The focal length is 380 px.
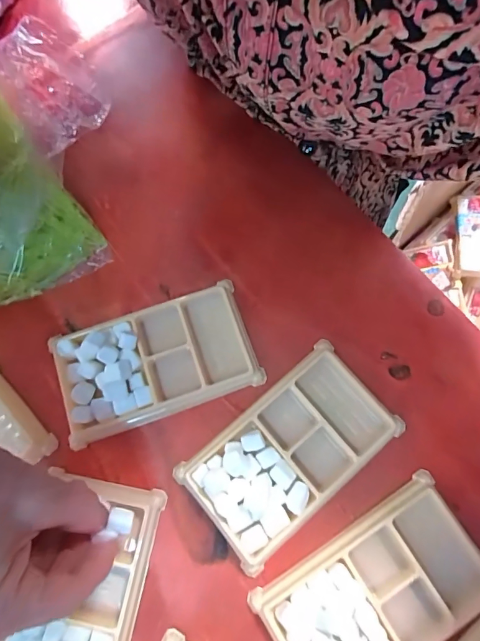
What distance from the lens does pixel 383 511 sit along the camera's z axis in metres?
0.24

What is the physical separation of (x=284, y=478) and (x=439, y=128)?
22.5 cm

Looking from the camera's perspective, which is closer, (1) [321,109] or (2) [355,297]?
(1) [321,109]

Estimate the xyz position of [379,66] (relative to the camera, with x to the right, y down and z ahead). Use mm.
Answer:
(63, -115, 173)

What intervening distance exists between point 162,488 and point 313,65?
0.26 metres

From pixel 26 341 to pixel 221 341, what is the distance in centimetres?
14.3

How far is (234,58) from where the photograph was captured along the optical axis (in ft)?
0.66

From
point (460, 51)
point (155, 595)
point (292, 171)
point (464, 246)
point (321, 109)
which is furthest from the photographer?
point (464, 246)

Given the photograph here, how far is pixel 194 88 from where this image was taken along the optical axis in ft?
1.13

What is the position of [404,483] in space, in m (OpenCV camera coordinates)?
(0.109, 0.108, 0.252)

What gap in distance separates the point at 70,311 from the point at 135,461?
119 millimetres

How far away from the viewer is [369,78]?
180 mm

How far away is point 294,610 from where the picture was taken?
224 millimetres

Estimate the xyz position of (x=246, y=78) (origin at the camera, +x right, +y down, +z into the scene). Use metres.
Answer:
(0.004, -0.135, 0.212)

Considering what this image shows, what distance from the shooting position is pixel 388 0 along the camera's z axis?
0.451ft

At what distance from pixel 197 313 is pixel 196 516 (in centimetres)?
13.7

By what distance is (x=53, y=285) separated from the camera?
0.29 meters

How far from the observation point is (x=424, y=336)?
0.28 m

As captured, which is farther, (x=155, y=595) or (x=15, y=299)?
(x=15, y=299)

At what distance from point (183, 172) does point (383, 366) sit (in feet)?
0.74

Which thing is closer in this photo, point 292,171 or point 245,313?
point 245,313

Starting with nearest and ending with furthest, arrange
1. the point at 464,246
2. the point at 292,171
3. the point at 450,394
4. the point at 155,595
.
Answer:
1. the point at 155,595
2. the point at 450,394
3. the point at 292,171
4. the point at 464,246

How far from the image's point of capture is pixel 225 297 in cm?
27.3
